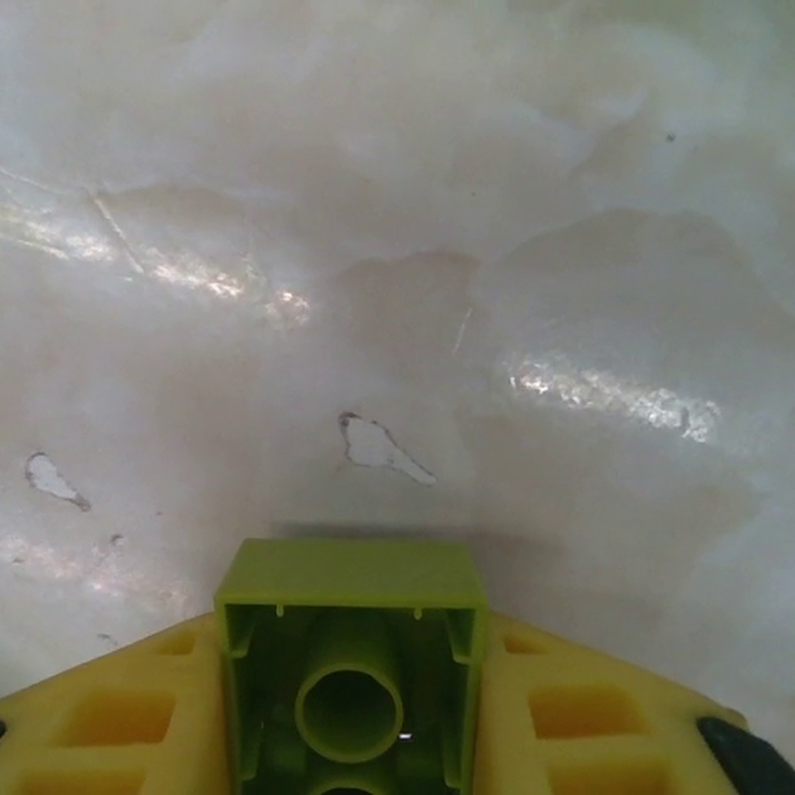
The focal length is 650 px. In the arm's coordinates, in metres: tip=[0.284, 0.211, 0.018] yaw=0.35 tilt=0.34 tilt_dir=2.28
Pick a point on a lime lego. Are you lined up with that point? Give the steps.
Lime lego: pixel (351, 583)
Going straight down, the gripper lands at: (334, 650)
Gap right in the picture ≈ 0.004 m
Gap up in the picture ≈ 0.016 m
Picture right, in the arm's axes = (cos(yaw), sin(yaw)) = (cos(0.35), sin(0.35)) = (0.939, 0.343)
Picture up, in the arm's axes = (-sin(yaw), cos(yaw)) = (-0.343, 0.939)
Move = gap right × picture right + gap up × picture up = 0.004 × (0.939, 0.343) + 0.016 × (-0.343, 0.939) = (-0.002, 0.016) m
New position = tip + move = (0.284, 0.211) + (-0.002, 0.016) = (0.282, 0.227) m
Distance to move = √((-0.002)² + 0.016²) = 0.016 m
Lined up (within 0.02 m)? 0.016 < 0.02, so yes
